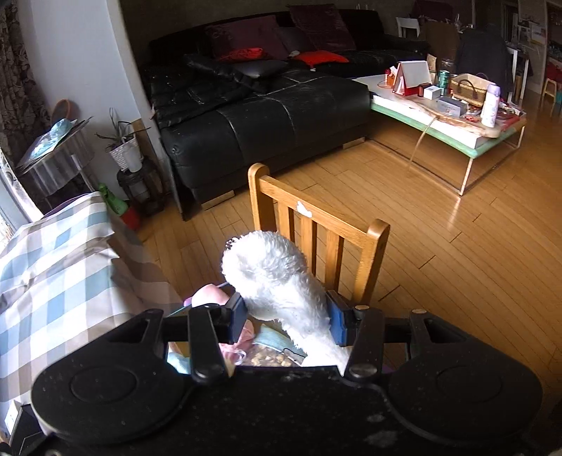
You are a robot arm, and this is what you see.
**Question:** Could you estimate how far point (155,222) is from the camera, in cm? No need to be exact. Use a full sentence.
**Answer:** Point (155,222) appears at a camera distance of 109 centimeters.

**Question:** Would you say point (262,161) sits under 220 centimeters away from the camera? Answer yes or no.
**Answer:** yes

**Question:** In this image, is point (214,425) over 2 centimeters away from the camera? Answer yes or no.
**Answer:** yes

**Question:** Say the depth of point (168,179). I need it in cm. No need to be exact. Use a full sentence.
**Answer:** The z-distance from the camera to point (168,179) is 112 centimeters.

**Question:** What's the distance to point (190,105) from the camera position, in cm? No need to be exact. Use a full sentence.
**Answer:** From the lens, point (190,105) is about 97 centimeters away.

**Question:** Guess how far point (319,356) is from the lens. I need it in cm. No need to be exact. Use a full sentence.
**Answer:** Along the camera's viewing axis, point (319,356) is 11 centimeters out.

